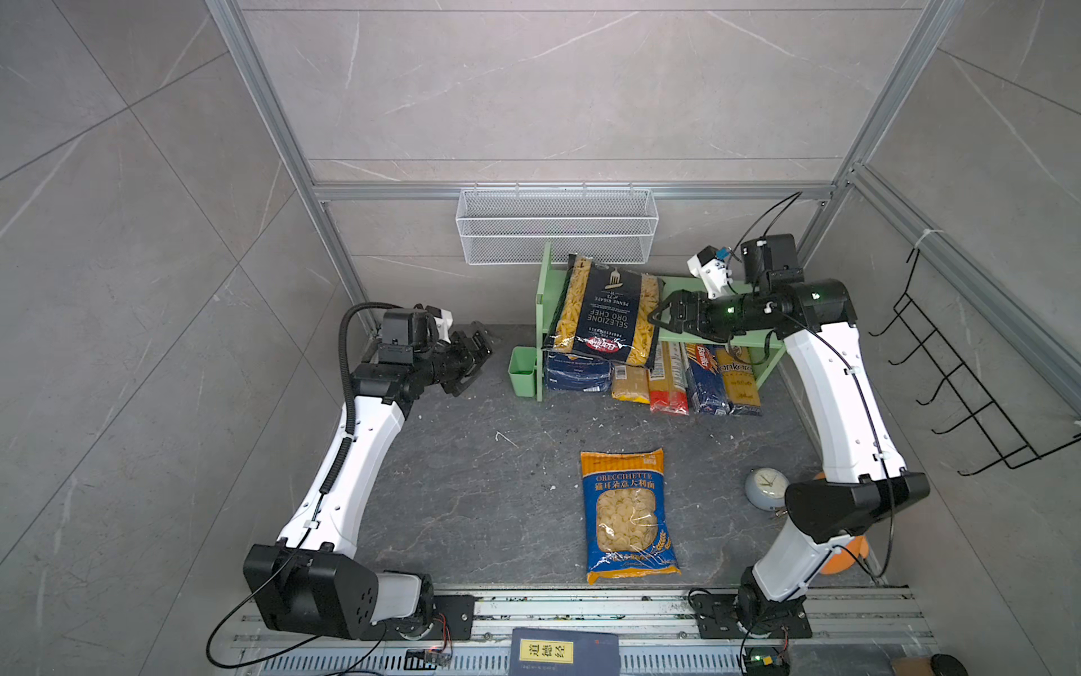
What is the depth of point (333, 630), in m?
0.416
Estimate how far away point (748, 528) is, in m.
0.857
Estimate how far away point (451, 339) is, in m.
0.674
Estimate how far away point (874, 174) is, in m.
0.849
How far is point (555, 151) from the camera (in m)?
0.880
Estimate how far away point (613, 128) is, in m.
0.842
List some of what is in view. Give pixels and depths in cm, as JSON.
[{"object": "black wire hook rack", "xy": [906, 308], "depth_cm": 78.0}]
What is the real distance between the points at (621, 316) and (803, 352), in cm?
34.6
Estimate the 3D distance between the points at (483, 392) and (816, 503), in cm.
77.3
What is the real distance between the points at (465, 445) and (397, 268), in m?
0.522
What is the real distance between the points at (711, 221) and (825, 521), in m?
0.743
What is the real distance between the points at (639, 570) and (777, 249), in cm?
60.6
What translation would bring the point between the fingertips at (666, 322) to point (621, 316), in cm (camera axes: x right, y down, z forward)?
-7.0, -1.6, 5.4
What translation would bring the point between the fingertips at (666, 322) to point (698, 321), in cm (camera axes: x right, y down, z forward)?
1.8, 0.8, -11.0
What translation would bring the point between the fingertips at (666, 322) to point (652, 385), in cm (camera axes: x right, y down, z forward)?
1.9, 12.3, 17.8
